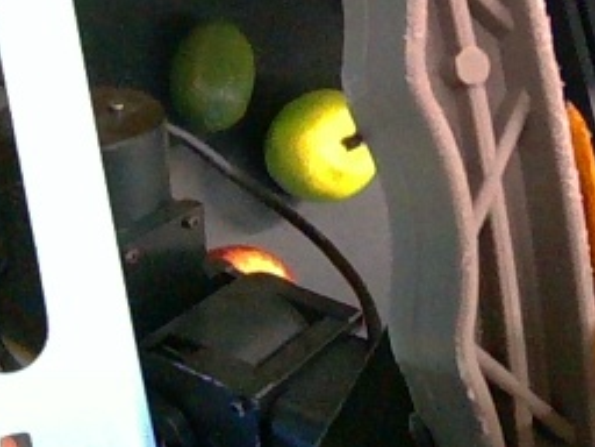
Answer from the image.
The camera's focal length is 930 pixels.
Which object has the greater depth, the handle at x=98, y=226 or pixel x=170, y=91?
pixel x=170, y=91
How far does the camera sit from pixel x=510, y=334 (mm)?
71
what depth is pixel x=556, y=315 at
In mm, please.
76
